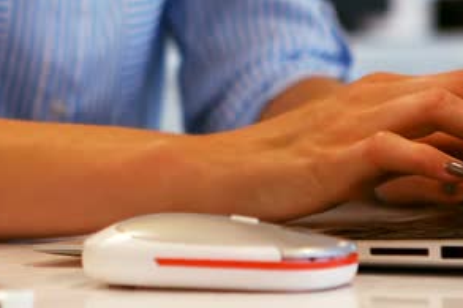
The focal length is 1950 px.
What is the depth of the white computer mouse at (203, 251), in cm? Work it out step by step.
Edge pixels: (81, 248), (358, 258)
Actual span ≈ 10.7 cm
Apparent span = √((358 - 81)² + (258 - 248)²) = 277 px
Distance from the camera = focal length × actual span / apparent span = 1950 × 10.7 / 277 = 75.3 cm
